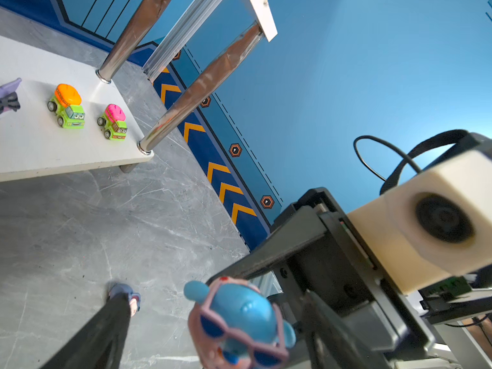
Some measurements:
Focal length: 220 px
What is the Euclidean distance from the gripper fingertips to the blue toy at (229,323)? It's 0.013 m.
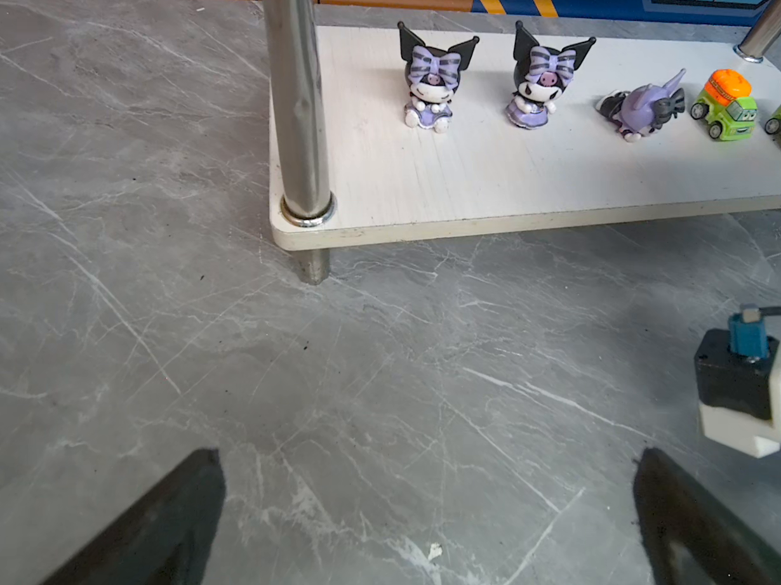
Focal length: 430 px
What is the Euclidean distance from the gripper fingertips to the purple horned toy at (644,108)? It's 0.290 m.
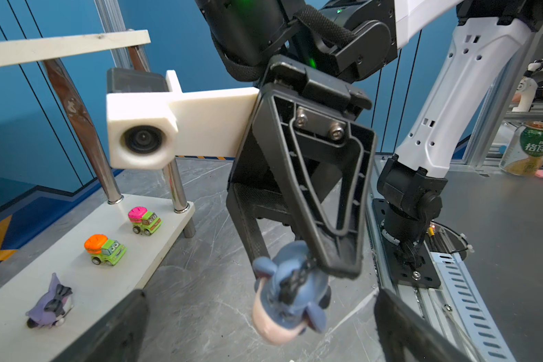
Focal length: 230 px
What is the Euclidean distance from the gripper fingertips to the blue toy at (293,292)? It's 0.024 m.
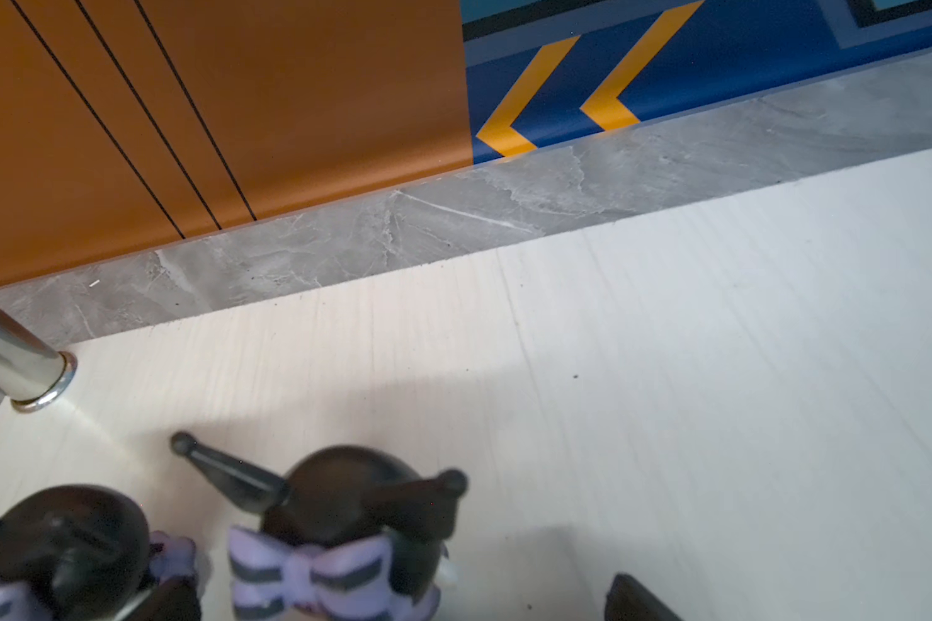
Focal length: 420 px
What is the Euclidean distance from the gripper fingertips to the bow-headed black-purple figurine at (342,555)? It's 0.038 m.
